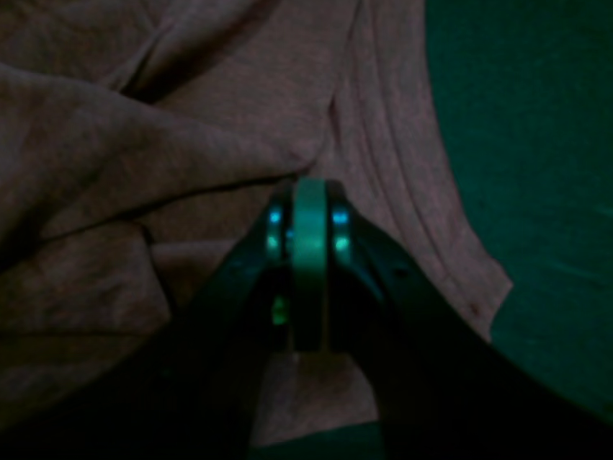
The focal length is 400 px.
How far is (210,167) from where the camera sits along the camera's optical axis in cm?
13.2

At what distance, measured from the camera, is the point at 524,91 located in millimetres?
135

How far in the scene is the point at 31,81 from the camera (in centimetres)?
13.2

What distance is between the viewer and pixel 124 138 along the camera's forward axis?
0.423ft

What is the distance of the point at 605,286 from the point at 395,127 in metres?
0.094

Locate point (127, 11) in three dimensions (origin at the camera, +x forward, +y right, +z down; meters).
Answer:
(0.136, -0.060, -0.073)

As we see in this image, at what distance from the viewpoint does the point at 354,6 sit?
0.134 metres

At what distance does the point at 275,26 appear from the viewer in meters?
0.135

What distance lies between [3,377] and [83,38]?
0.394 ft

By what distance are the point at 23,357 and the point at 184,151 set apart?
0.299 feet

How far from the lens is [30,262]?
0.445 ft

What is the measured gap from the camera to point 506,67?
13.4cm

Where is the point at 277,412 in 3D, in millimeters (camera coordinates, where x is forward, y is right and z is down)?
(135, -10, 63)

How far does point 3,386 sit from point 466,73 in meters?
0.193

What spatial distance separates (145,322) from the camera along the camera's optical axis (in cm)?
13.5

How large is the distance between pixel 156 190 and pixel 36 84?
2.01 inches

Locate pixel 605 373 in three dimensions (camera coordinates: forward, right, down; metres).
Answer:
(0.138, 0.109, 0.052)

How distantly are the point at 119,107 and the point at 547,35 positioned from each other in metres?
0.145
